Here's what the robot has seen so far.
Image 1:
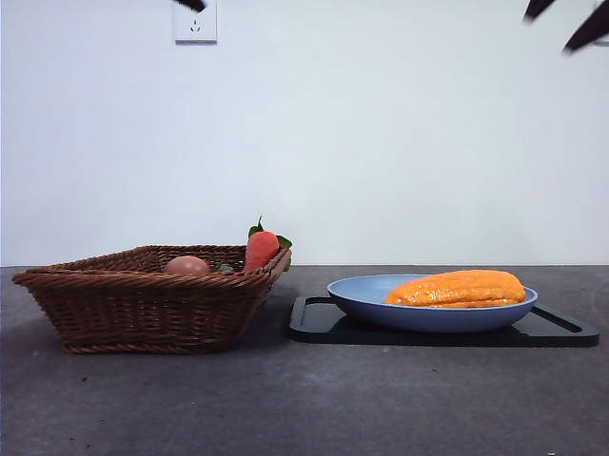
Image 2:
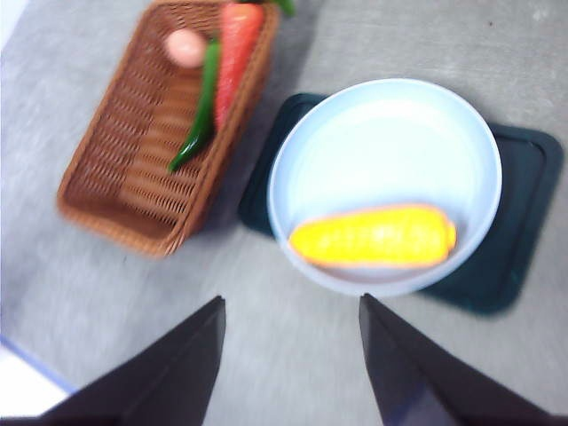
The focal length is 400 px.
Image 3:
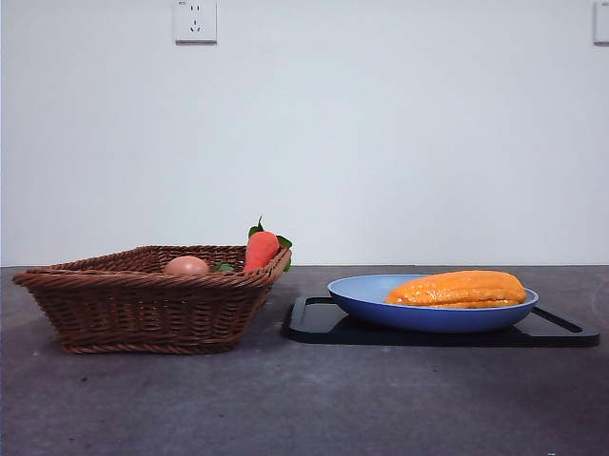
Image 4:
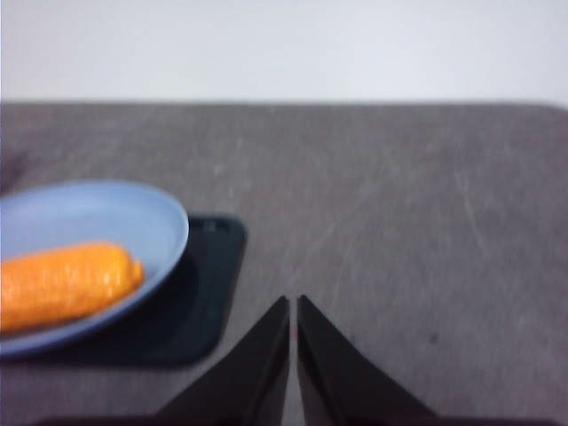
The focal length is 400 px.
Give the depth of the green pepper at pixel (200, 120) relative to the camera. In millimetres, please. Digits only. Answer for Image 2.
444
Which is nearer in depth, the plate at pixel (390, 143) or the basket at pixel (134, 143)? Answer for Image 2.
plate
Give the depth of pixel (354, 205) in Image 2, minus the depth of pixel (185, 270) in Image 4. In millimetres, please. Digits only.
62
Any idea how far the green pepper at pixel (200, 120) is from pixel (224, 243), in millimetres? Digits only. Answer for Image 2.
140
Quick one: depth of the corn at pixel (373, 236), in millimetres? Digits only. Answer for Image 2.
316
